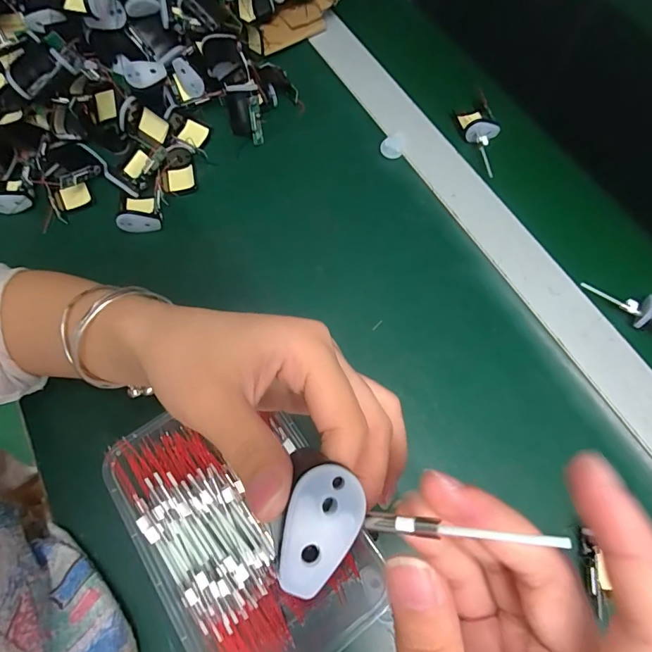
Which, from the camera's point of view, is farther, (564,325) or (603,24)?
(603,24)

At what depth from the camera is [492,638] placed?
134 millimetres

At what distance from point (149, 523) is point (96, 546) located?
0.079 metres

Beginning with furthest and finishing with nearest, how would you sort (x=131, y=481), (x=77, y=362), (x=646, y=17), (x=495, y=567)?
(x=646, y=17)
(x=131, y=481)
(x=77, y=362)
(x=495, y=567)

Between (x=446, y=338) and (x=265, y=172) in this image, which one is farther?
(x=265, y=172)

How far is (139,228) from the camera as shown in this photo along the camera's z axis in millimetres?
372

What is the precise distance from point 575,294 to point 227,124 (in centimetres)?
36.7

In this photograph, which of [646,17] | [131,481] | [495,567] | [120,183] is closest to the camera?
[495,567]

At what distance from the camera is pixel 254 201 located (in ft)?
1.287

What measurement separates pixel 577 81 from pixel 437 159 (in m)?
0.812

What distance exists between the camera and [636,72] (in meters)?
0.880

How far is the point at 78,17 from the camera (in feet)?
1.152

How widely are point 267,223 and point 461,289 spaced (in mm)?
186

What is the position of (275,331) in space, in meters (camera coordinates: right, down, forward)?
(-0.019, 0.002, 0.155)

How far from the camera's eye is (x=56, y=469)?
30.1cm

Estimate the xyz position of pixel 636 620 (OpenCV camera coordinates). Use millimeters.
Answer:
(72, 68, 96)

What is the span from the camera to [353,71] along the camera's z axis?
0.450m

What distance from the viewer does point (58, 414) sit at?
0.311 metres

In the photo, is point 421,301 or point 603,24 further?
point 603,24

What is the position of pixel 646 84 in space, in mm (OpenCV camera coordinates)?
(687, -519, 886)

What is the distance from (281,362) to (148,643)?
0.803ft

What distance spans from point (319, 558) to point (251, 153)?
1.279 ft

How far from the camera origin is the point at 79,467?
0.306 metres
